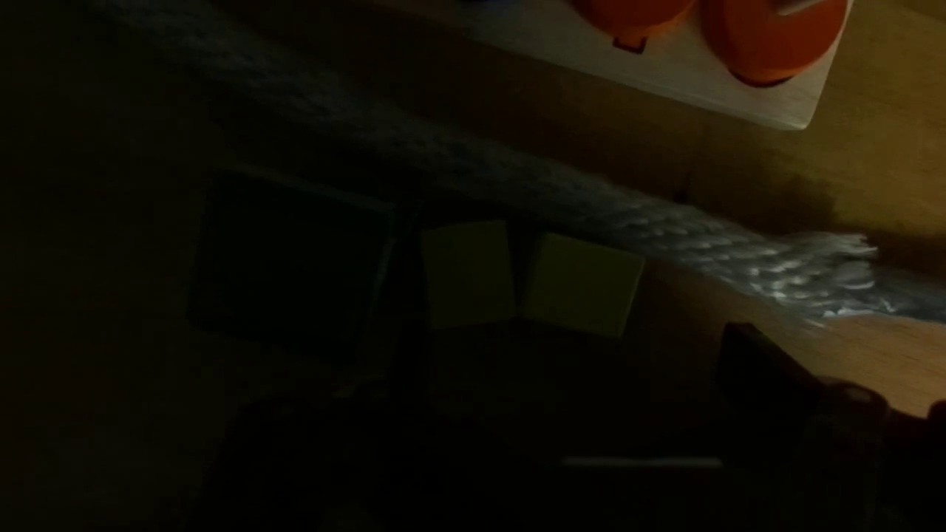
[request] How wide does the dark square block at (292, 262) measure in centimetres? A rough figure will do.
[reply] Best guess: 4 centimeters.
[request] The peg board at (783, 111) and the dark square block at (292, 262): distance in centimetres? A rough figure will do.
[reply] Roughly 15 centimeters.
